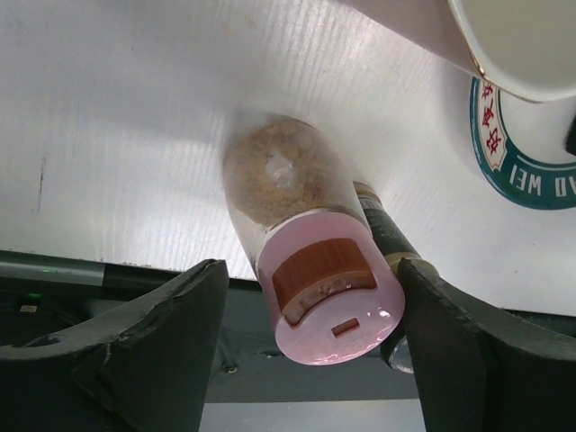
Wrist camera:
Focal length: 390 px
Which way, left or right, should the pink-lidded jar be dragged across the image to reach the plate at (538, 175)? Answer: right
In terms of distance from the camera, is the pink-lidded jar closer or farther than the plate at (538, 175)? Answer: closer
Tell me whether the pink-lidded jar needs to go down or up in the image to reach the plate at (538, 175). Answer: up
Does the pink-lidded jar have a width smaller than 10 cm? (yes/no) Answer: yes
